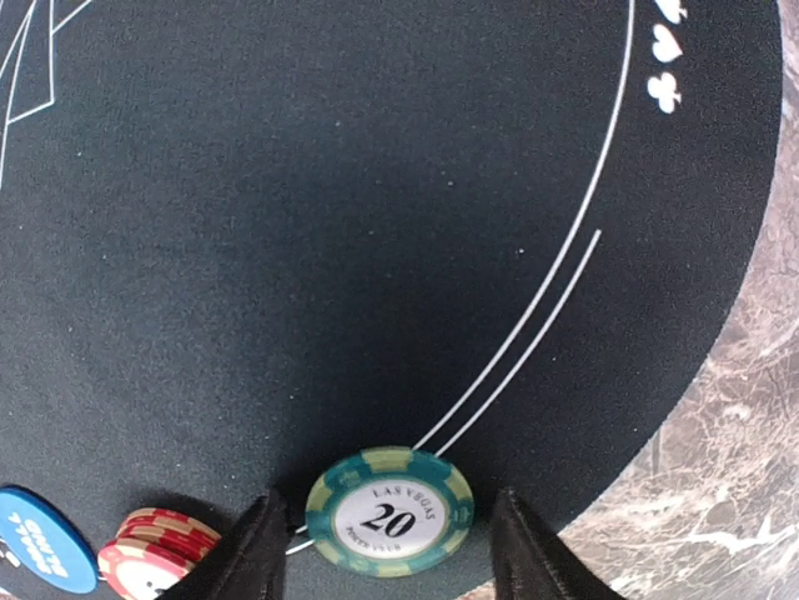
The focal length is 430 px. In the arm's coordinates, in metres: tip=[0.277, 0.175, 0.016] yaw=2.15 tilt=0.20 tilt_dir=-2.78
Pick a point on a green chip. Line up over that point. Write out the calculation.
Green chip: pixel (390, 511)
Spot straight below the gripper: (389, 518)
Offset right in the image ≈ 0.001 m
Offset up in the image ≈ 0.004 m
Image right, in the arm's axes = (cos(yaw), sin(yaw)) = (cos(2.15), sin(2.15)) = (-0.547, 0.837)
Image up, in the arm's axes = (-sin(yaw), cos(yaw)) = (-0.837, -0.547)
Move = offset right × image right + offset up × image up = 0.001 × (-0.547, 0.837) + 0.004 × (-0.837, -0.547) = (-0.004, -0.001) m
New position = tip + move = (0.277, 0.175) + (-0.004, -0.001) = (0.273, 0.174) m
Distance to move = √((-0.004)² + (-0.001)²) = 0.004 m
Lined up before the move (within 0.02 m)? 0.004 < 0.02, so yes
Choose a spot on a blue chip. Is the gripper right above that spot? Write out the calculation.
Blue chip: pixel (59, 550)
Spot straight below the gripper: (389, 518)
Offset right in the image ≈ -0.112 m
Offset up in the image ≈ -0.032 m
Image right, in the arm's axes = (cos(yaw), sin(yaw)) = (cos(2.15), sin(2.15)) = (-0.547, 0.837)
Image up, in the arm's axes = (-sin(yaw), cos(yaw)) = (-0.837, -0.547)
Move = offset right × image right + offset up × image up = -0.112 × (-0.547, 0.837) + (-0.032) × (-0.837, -0.547) = (0.088, -0.076) m
New position = tip + move = (0.277, 0.175) + (0.088, -0.076) = (0.365, 0.099) m
Distance to move = √(0.088² + (-0.076)²) = 0.116 m
Lined up (within 0.02 m)? 0.116 ≥ 0.02, so no
